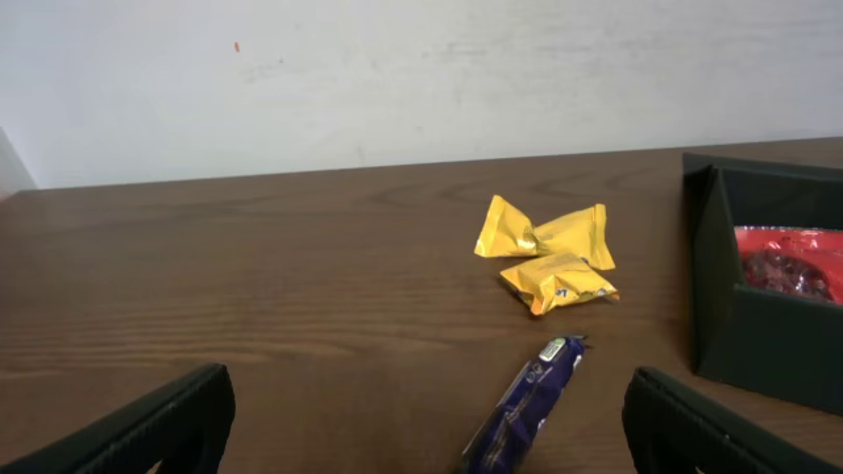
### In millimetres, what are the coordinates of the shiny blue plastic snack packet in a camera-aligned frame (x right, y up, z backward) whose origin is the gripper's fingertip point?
(39, -72, -120)

